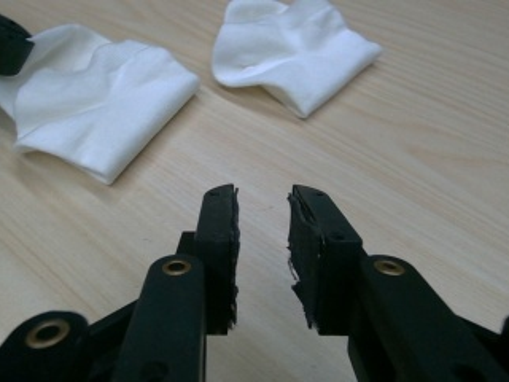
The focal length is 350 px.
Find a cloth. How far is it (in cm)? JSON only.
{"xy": [288, 50], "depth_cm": 21.2}
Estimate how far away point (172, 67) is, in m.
0.195
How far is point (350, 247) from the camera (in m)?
0.071
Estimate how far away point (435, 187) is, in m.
0.177
